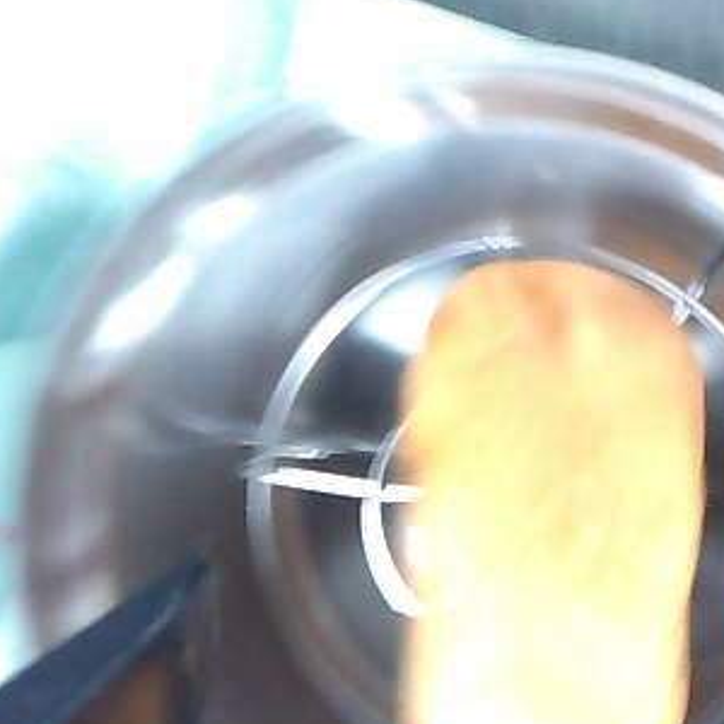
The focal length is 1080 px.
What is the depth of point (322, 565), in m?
0.223
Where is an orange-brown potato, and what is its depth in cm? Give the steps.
Pixel: (556, 380)
Edges: (408, 540), (697, 543)
Apparent span = sqrt((697 - 408)**2 + (543 - 540)**2) = 289 px
Real span ~ 5.1 cm
Distance = focal length * real span / apparent span = 1080 * 5.1 / 289 = 19.1 cm
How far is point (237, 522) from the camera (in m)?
0.215
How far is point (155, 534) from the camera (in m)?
0.198
